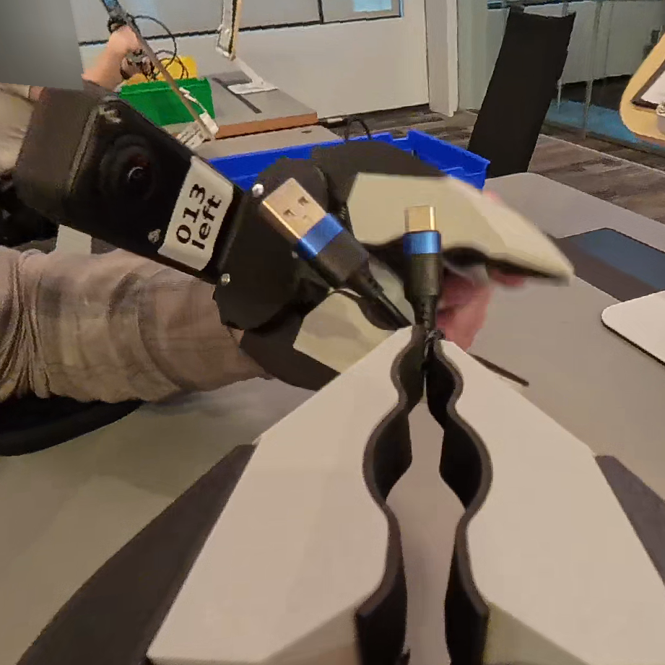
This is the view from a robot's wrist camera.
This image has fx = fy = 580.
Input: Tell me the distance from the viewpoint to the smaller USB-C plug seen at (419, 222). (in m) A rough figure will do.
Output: ~0.15m.
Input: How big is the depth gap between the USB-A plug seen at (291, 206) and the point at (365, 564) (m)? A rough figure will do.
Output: ~0.10m.
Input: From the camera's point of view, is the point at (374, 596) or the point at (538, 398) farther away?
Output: The point at (538, 398).
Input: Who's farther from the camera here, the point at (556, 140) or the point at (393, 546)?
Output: The point at (556, 140).
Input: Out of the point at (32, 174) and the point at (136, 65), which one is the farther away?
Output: The point at (136, 65).
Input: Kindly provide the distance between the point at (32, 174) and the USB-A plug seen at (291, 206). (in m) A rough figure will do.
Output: ~0.08m.
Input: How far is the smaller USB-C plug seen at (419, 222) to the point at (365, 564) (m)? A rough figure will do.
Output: ~0.10m.
